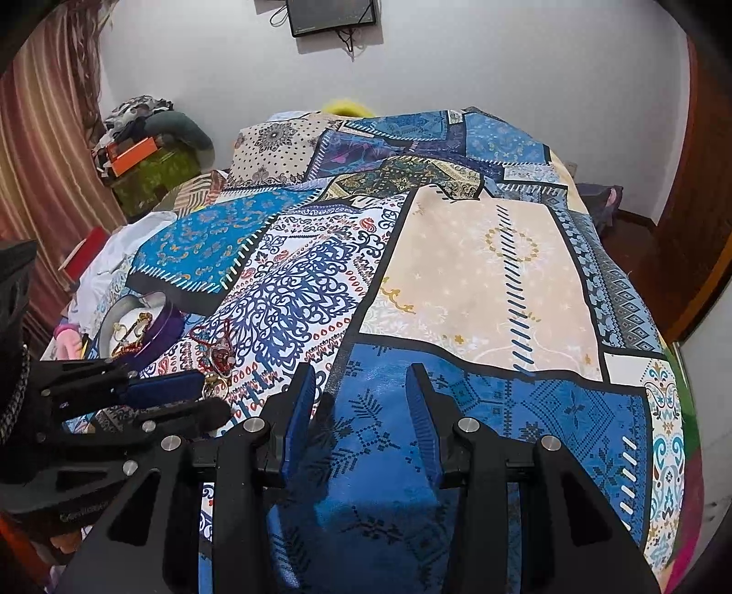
[request] Guess how far the bedspread located at 480,256 is from the lens. Reply in plain English.
[reply] That's 223 mm.
[request] Say the depth of the spot at pixel 379,145. Reply in plain English.
[reply] That's 567 mm.
[request] Which is closer to the camera if you compare the spot at pixel 315,71 and the spot at pixel 557,289? Reply in plain English.
[reply] The spot at pixel 557,289, it seems.
[request] What's the depth of the spot at pixel 216,244 in this frame? Reply in plain English.
[reply] About 315 mm.
[request] Not the pixel distance, the real one: how far is the spot at pixel 315,71 from the bedspread located at 480,256? Reply in plain English.
[reply] Around 1400 mm, point to point.
